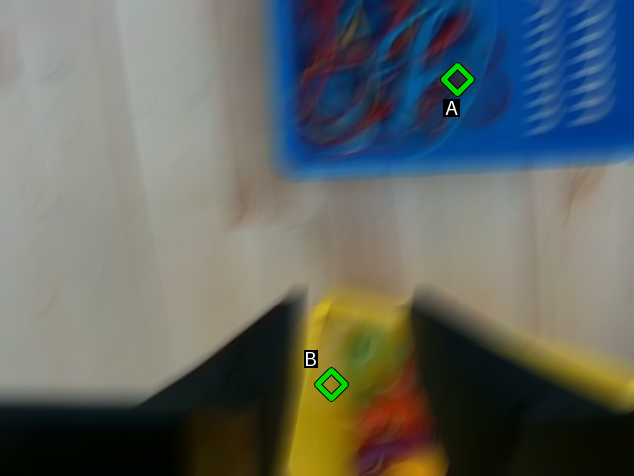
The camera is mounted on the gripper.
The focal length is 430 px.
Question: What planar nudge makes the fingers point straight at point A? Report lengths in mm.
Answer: Right by 61 millimetres, then up by 56 millimetres.

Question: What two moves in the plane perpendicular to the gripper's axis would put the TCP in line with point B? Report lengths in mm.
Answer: Left by 1 millimetre, then down by 95 millimetres.

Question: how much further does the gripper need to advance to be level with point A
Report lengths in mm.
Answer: 130 millimetres.

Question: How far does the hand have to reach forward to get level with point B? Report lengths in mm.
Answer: 89 millimetres.

